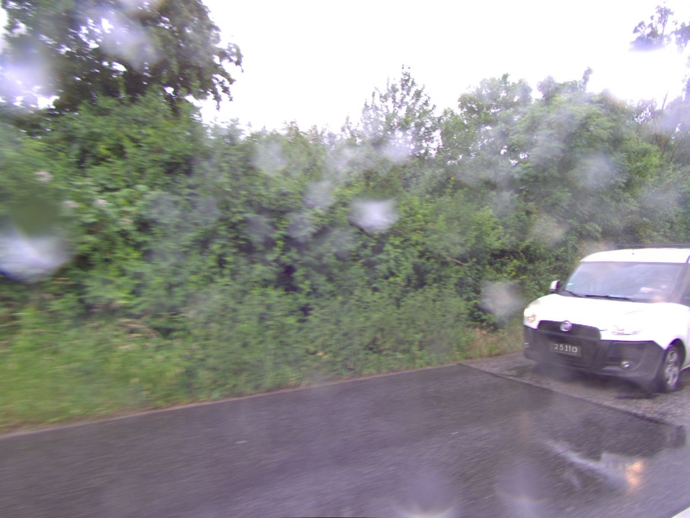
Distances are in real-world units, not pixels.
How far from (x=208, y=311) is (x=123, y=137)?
3043 millimetres

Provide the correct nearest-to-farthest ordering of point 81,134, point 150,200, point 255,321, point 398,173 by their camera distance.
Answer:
point 255,321 < point 150,200 < point 81,134 < point 398,173

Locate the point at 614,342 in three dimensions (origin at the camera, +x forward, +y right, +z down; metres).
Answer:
(5.16, 3.23, 0.97)

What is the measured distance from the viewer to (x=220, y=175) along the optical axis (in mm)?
5643

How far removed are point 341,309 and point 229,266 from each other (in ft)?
5.38

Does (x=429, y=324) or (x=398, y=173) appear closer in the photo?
(x=429, y=324)

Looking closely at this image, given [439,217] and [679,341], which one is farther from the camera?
[439,217]

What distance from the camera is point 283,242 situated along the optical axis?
6219 mm

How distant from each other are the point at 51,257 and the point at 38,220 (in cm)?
52

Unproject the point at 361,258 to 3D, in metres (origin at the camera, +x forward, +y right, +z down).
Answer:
(6.95, 0.27, -0.01)

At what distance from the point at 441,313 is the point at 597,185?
7.14 meters

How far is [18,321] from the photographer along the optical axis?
4.82m

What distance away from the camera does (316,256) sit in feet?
20.9

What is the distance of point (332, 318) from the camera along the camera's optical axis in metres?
5.87

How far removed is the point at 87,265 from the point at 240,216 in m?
1.98

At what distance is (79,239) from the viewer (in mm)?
4975

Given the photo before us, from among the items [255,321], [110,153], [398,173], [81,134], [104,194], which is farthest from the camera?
[398,173]

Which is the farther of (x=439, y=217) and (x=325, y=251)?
(x=439, y=217)

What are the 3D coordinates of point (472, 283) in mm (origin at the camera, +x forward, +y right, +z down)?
(8182, 2440, 449)

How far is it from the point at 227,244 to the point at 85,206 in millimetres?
1734

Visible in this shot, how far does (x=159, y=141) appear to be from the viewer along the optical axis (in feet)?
21.5

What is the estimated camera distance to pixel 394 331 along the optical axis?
632 centimetres

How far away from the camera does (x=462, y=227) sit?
8367 mm
